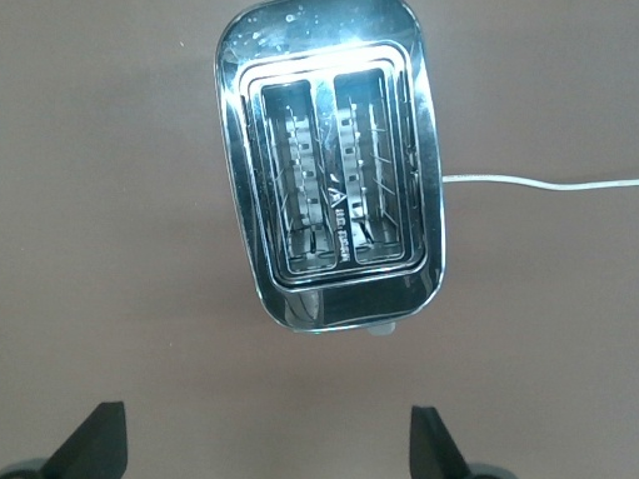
| est. distance the toaster at (333, 158) to the point at (38, 293) | 41.0 centimeters. |
| farther from lens, the point at (195, 86) or the toaster at (333, 158) | The point at (195, 86). |
| camera range to the point at (558, 111) | 52.9 centimeters. |
| the point at (525, 33) depth from viewpoint | 51.0 centimeters. |
| lens-to-point at (211, 315) distance | 56.8 centimeters. |
| the point at (595, 297) compared to the point at (368, 148), nearer | The point at (368, 148). |
| depth to the point at (38, 293) | 55.3 centimeters. |
| the point at (558, 111) distance from the point at (595, 297) | 22.2 centimeters. |
